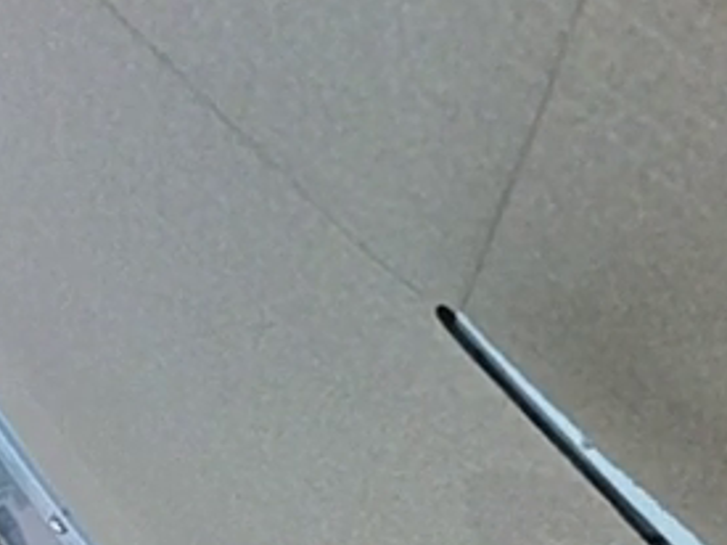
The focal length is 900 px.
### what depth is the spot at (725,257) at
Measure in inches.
Approx. 3.0 in.

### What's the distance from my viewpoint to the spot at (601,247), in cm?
Approx. 8.7 cm.

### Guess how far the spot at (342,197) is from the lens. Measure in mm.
Approx. 117 mm.

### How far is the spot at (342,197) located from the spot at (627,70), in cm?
Approx. 4.9 cm.

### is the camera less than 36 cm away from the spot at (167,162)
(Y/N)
Y.

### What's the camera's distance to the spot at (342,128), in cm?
Approx. 11.0 cm.

